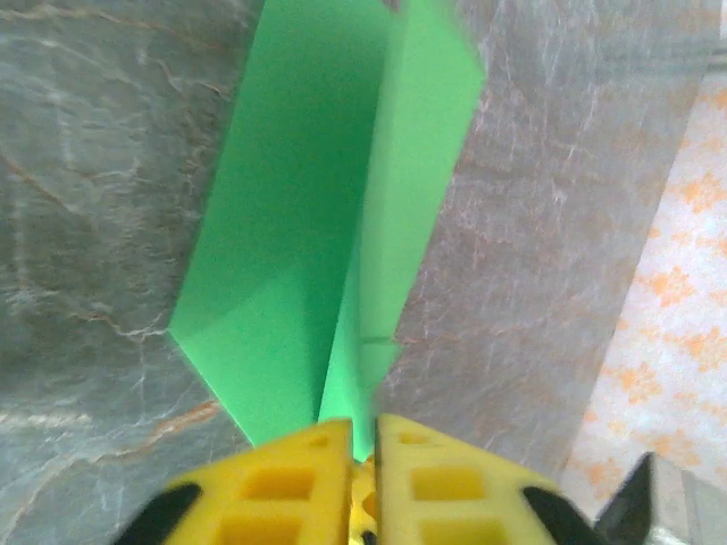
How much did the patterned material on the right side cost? I can't tell its price from a photo.
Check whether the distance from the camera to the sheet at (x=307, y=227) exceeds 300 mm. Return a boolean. False
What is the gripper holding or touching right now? Its yellow fingers appear to be pinching the end of a folded green sheet that looks like paper.
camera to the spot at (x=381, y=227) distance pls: Roughly 163 mm
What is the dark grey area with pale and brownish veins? It is a flat surface with a stone or marble look.
